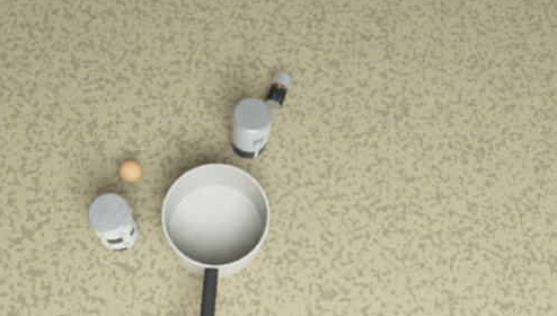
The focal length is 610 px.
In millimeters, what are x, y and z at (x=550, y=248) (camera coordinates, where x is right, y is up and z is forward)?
(488, -163, 1094)

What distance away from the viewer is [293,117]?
1137 mm

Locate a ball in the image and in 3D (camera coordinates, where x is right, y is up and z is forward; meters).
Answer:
(130,170), at (-0.253, -0.022, 1.027)

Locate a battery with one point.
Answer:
(277, 90)

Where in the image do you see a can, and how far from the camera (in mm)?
(250, 128), 987 mm

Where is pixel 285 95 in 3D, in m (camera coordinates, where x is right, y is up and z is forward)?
(0.013, 0.117, 1.132)

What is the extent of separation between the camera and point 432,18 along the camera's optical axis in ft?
4.109

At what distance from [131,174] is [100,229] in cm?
15.0

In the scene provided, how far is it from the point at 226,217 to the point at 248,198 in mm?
53

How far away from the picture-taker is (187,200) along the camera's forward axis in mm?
1054

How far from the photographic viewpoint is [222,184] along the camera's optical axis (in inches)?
41.89

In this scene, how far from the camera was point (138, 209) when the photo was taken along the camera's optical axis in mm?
1043

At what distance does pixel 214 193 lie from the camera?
1063mm

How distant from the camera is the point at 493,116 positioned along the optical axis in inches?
46.52

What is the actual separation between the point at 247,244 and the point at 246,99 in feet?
0.808

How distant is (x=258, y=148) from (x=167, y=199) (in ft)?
0.629

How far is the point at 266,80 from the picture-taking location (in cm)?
116.1
